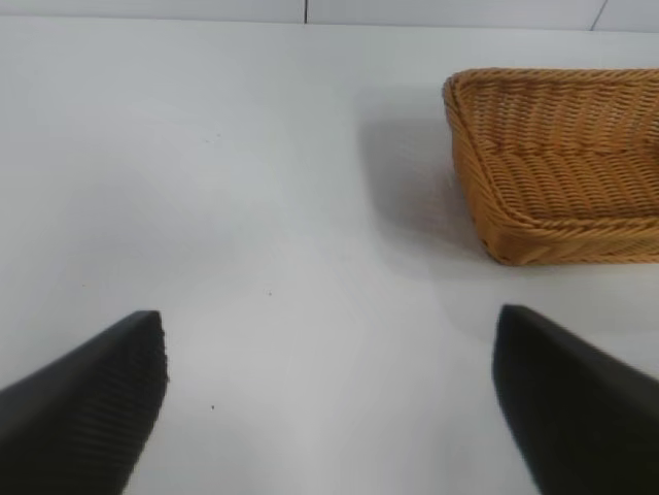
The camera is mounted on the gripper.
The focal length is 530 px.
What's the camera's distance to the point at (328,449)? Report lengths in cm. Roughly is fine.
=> 32 centimeters
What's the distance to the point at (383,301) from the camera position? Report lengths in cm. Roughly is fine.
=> 39 centimeters
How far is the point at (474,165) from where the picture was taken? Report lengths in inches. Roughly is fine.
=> 16 inches
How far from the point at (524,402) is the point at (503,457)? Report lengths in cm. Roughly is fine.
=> 25 centimeters
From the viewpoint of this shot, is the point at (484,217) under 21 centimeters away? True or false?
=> false
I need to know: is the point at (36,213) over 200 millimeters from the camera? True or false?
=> true
